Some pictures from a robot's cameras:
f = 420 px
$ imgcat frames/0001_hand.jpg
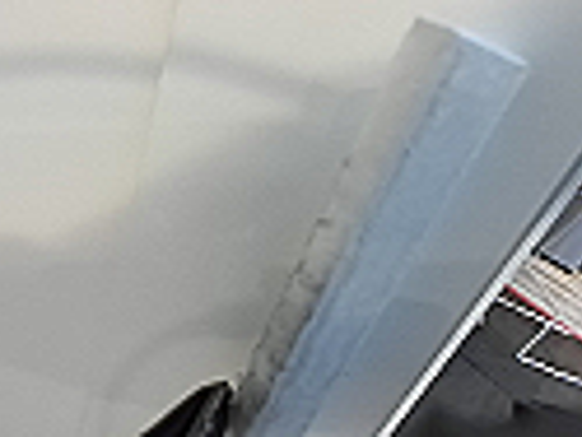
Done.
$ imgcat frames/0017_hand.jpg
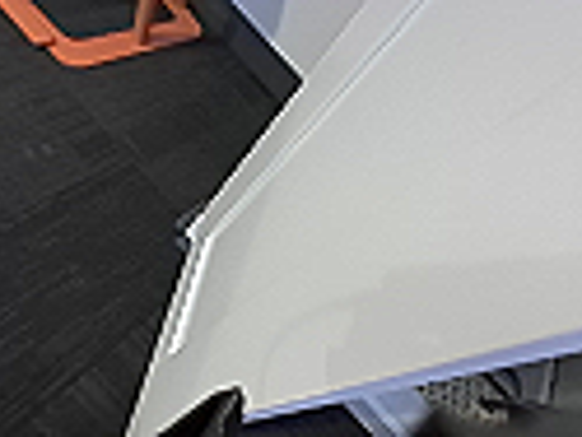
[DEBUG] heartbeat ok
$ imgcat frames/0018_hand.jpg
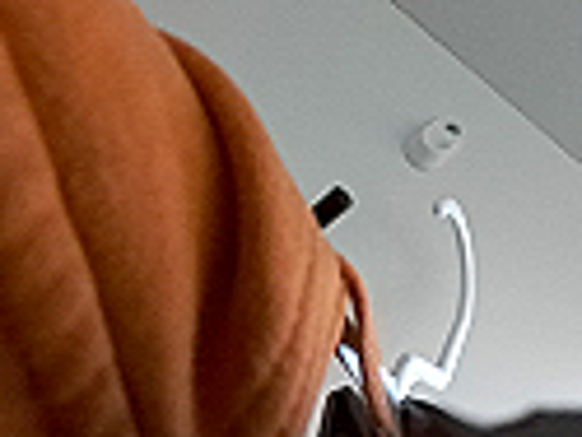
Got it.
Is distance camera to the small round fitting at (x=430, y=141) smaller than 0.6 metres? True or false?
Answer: True
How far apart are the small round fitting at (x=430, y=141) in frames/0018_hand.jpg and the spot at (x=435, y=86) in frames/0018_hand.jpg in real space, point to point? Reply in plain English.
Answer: Roughly 0.06 metres in a straight line.
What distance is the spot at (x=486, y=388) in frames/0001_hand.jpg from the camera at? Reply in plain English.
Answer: The camera is 1.68 metres from the spot at (x=486, y=388) in frames/0001_hand.jpg.
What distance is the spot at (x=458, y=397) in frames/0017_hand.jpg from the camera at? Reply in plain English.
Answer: I'd estimate 0.81 metres.
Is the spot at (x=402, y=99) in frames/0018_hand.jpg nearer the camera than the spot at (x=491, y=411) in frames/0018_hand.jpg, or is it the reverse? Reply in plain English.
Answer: It looks like the spot at (x=491, y=411) in frames/0018_hand.jpg is nearer.
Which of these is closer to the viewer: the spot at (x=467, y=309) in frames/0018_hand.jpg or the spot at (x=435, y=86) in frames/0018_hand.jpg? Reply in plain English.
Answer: The spot at (x=467, y=309) in frames/0018_hand.jpg is closer.
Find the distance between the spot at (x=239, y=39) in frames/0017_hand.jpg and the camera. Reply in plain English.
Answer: 1.13 metres from the camera.
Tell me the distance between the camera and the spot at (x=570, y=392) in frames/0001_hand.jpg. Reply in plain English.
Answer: 1.88 metres, roughly.
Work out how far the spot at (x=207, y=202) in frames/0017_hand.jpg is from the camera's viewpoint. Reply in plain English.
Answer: That's 0.91 metres.
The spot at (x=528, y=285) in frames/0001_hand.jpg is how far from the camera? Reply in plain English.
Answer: Looks like 2.78 metres.
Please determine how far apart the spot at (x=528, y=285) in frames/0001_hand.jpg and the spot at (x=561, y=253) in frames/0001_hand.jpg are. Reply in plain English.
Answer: Roughly 0.59 metres in a straight line.
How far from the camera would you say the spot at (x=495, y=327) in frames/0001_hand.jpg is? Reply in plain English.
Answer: The camera is 2.14 metres from the spot at (x=495, y=327) in frames/0001_hand.jpg.
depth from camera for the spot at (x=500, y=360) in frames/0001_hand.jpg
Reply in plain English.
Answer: Looks like 1.90 metres.
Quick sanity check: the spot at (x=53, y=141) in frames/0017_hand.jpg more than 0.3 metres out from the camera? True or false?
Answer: True
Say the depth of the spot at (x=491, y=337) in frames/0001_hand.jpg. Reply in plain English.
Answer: That's 2.03 metres.
